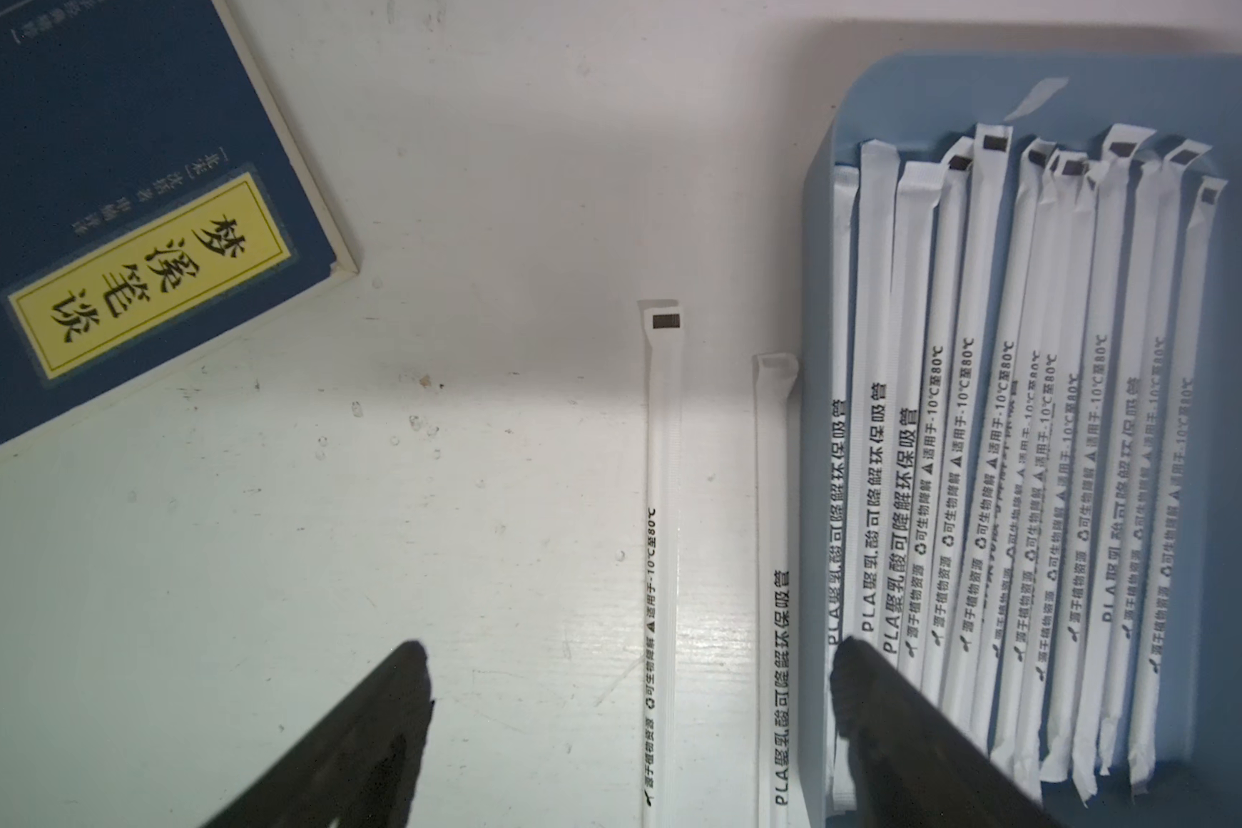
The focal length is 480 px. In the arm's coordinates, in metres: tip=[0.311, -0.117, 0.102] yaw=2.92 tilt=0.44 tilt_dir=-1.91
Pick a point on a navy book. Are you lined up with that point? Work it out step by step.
Navy book: pixel (115, 195)
Where the gripper would land: (631, 523)
Gap right in the picture ≈ -0.176 m
Gap up in the picture ≈ 0.112 m
Picture right, in the arm's axes = (cos(yaw), sin(yaw)) = (cos(2.92), sin(2.92)) = (-0.976, 0.220)
Picture up, in the arm's axes = (-sin(yaw), cos(yaw)) = (-0.220, -0.976)
Move = gap right · picture right + gap up · picture up = -0.176 · (-0.976, 0.220) + 0.112 · (-0.220, -0.976) = (0.147, -0.148) m
New position = tip + move = (0.311, -0.117) + (0.147, -0.148) = (0.458, -0.265) m
Length of the move = √(0.147² + (-0.148)²) = 0.209 m
Lined up (within 0.02 m)? 0.209 ≥ 0.02, so no
